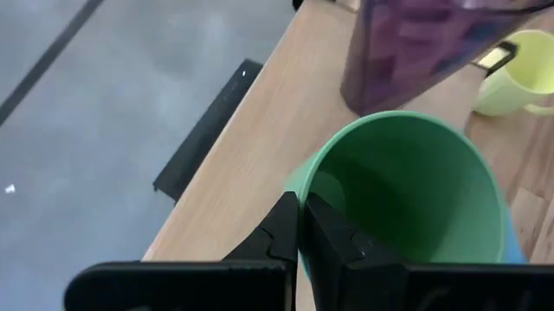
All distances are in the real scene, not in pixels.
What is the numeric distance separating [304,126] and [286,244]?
0.203 meters

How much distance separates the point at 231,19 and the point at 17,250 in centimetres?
142.8

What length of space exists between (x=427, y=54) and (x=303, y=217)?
124mm

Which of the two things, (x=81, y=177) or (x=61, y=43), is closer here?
(x=81, y=177)

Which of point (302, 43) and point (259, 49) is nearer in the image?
point (302, 43)

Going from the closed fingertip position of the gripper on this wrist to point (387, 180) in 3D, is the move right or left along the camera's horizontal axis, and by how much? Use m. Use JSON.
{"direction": "right", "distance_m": 0.051}

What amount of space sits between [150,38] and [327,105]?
1.449m

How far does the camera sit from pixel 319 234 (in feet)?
0.253

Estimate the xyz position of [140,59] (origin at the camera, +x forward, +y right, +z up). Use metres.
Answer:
(1.383, -0.687, 0.492)

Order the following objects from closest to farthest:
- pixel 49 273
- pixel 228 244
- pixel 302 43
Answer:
pixel 228 244 → pixel 302 43 → pixel 49 273

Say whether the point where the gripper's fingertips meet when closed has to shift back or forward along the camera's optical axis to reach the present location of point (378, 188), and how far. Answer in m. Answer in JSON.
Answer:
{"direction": "forward", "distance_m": 0.053}

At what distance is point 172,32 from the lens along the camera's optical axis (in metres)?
1.413

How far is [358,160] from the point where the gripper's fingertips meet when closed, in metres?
0.061

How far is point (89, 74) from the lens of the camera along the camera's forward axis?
136.9 cm

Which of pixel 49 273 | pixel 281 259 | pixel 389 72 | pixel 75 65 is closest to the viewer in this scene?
pixel 281 259

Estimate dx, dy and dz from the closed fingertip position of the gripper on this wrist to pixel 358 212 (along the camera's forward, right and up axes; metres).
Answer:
(0.066, 0.040, -0.016)

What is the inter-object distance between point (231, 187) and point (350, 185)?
4.54 inches

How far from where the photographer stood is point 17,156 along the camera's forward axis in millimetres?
1282

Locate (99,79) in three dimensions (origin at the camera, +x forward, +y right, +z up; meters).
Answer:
(1.361, -0.877, 0.383)

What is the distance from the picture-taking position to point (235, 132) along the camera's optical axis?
261mm

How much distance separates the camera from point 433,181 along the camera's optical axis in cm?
13.5

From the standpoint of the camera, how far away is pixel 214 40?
55.01 inches

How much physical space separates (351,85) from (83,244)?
1.377 meters

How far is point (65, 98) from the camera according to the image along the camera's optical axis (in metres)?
1.342

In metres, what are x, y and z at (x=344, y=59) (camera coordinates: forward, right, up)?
(0.276, 0.065, 0.098)

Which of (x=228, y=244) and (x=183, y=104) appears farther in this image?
(x=183, y=104)

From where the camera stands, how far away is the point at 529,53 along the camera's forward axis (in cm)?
35.4
